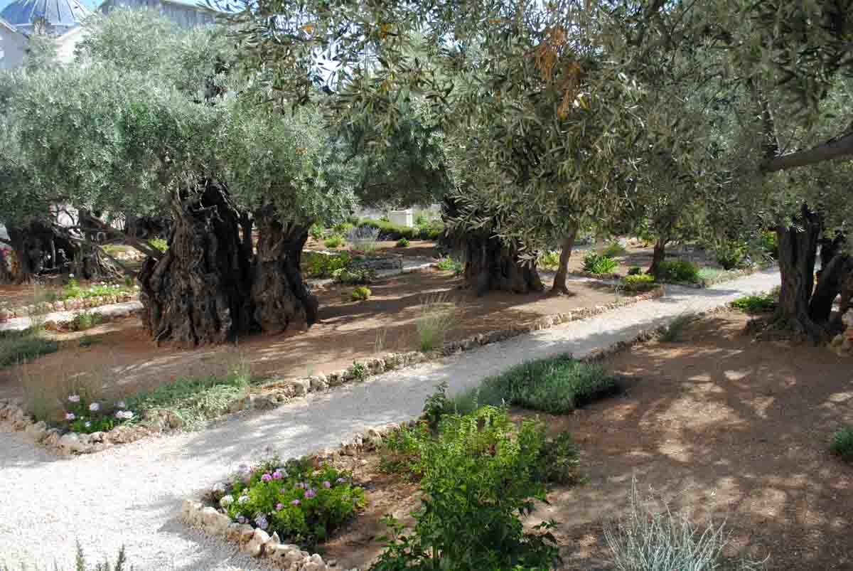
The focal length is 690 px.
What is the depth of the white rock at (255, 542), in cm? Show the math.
Edge pixels: (263, 530), (249, 554)
Actual size ≈ 18.7 cm
Size in pixels = √((263 - 249)² + (554 - 530)²) = 28 px
Distance = focal length × actual size / size in pixels = 690 × 18.7 / 28 = 460.8 cm
